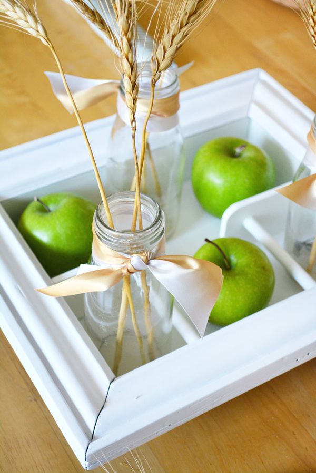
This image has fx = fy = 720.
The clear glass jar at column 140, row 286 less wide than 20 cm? Yes
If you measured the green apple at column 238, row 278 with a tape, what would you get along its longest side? Approx. 7.3 cm
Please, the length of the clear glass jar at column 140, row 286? Approx. 14.7 cm
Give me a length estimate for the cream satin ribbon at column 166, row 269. Approx. 13.6 cm
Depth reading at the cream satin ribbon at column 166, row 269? Approx. 52.9 cm
